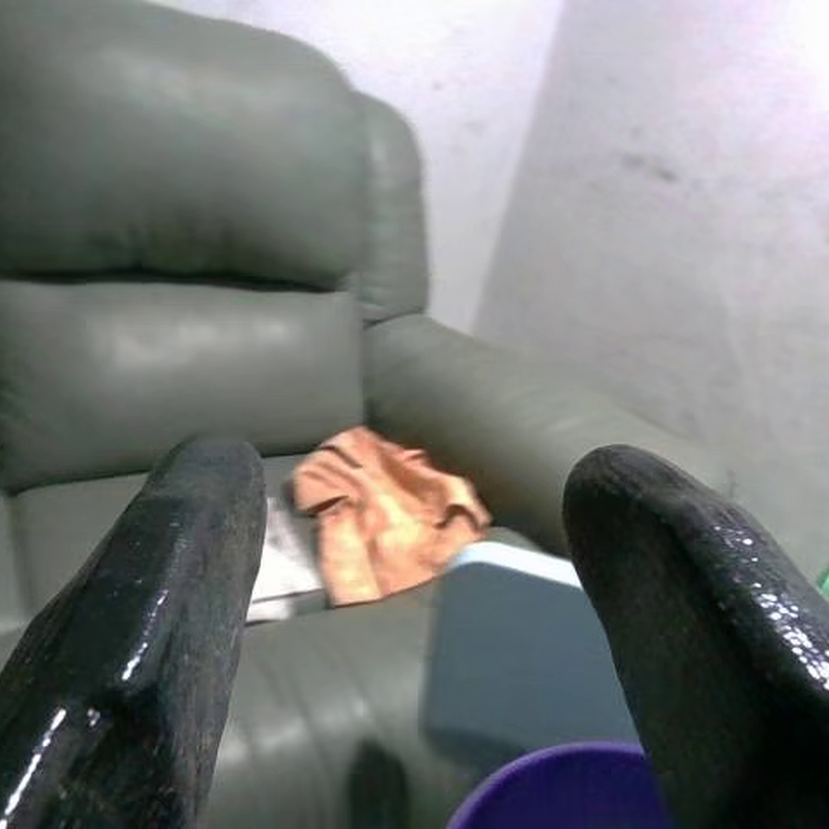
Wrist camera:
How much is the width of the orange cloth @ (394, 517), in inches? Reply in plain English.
The breadth of the orange cloth @ (394, 517) is about 7.6 in.
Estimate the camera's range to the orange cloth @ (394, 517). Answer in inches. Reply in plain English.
The range from the camera to the orange cloth @ (394, 517) is 34.6 in.
